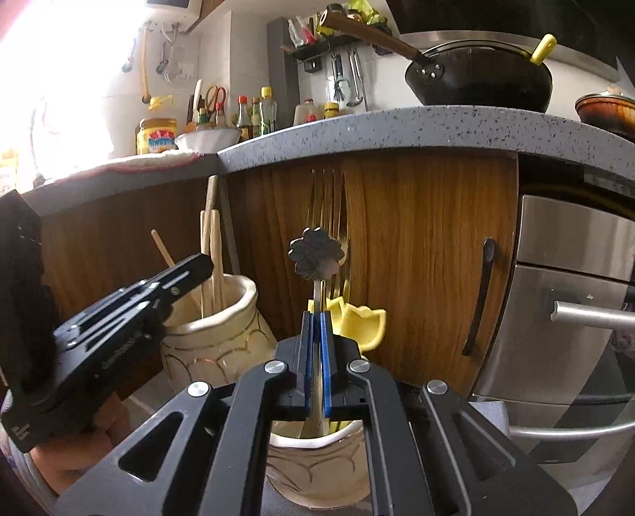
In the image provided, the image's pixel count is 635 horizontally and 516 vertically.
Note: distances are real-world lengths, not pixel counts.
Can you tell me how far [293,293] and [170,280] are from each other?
291 millimetres

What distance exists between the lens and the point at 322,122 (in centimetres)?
25.4

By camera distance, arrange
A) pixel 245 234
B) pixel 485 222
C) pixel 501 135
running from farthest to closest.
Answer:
pixel 245 234, pixel 485 222, pixel 501 135

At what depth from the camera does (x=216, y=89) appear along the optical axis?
0.671 m

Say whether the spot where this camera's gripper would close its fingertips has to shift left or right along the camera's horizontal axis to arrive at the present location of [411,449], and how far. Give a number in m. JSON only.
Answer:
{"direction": "right", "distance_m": 0.021}

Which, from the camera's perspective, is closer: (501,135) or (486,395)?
(501,135)

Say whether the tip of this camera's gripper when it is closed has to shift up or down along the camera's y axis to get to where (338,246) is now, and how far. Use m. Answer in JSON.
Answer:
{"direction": "up", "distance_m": 0.043}

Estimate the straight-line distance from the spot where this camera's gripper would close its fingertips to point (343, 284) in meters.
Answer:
0.221

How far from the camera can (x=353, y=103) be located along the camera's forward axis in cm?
71.5

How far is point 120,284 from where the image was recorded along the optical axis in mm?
294

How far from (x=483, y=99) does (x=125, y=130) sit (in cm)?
104.5

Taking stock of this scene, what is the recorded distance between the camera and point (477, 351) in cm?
25.1

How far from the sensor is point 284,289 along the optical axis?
42.7 cm

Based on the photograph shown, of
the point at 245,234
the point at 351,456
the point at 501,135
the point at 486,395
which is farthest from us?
the point at 245,234

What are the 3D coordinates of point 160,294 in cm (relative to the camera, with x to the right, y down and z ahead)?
(-8.2, 1.8, 11.1)

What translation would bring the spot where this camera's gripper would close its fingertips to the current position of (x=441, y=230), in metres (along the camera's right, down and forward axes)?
(0.140, -0.070, 0.115)

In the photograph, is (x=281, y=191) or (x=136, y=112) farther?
(x=136, y=112)

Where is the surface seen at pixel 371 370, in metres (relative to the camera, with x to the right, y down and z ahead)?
(0.019, 0.037, 0.075)

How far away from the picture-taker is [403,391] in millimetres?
65

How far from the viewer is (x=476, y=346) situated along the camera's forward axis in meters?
0.249

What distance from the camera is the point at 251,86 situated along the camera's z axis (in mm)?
758

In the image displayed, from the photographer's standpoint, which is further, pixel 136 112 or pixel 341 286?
pixel 136 112

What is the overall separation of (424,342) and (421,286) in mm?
84

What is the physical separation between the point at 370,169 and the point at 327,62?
0.818 meters

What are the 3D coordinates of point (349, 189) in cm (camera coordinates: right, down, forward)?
(4.4, -8.9, 29.4)

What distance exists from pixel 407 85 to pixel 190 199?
764 mm

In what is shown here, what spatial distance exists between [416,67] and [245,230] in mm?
456
